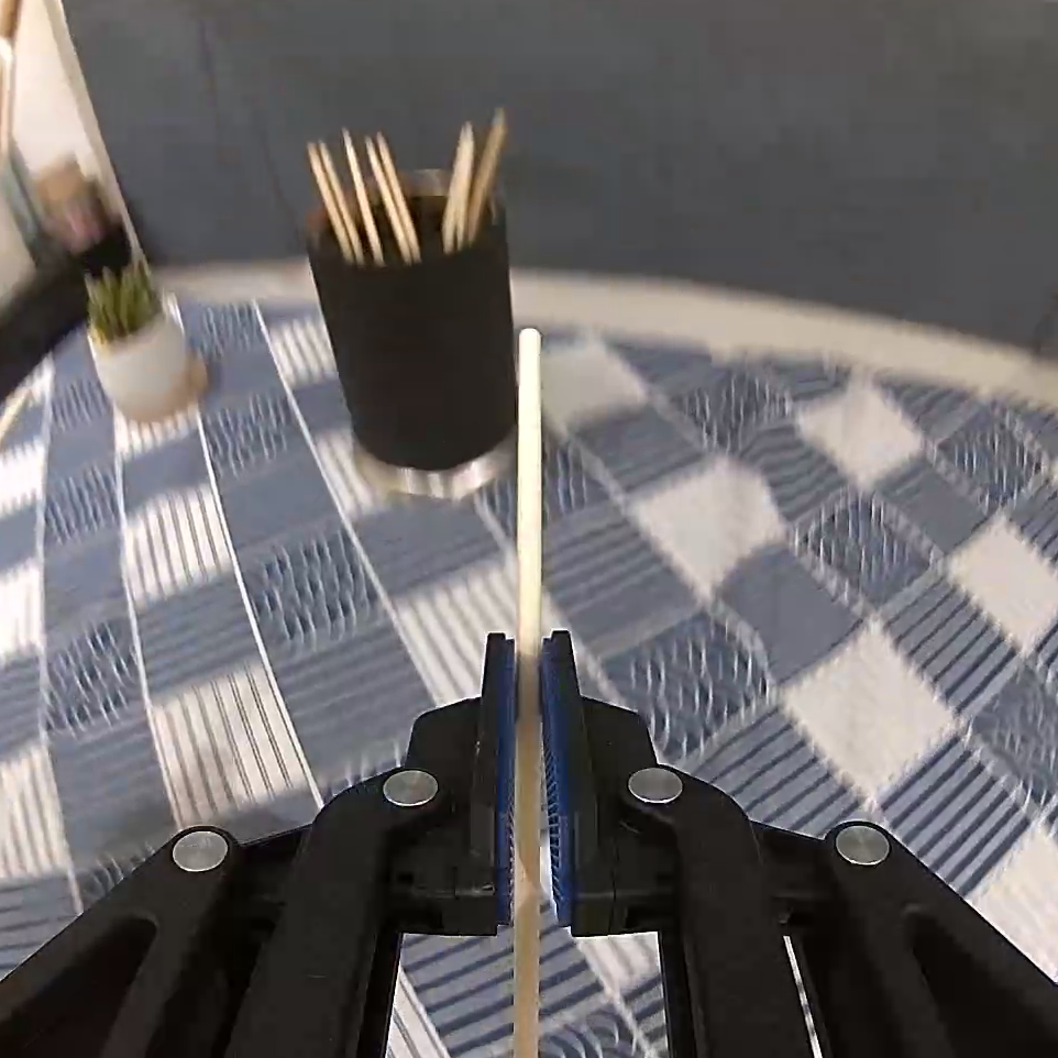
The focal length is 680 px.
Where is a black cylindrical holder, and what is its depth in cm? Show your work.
Pixel: (419, 351)
Edge pixels: (333, 346), (509, 305)
Size in pixels = √((509 - 333)² + (346 - 305)²) = 181 px
True size ≈ 9.6 cm
Distance from the camera = focal length · true size / size in pixels = 680 · 9.6 / 181 = 36.1 cm
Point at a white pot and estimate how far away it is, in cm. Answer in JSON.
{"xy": [139, 351], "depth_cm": 43.5}
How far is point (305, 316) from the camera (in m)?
0.559
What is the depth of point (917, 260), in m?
0.442
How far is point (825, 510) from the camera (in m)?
0.381
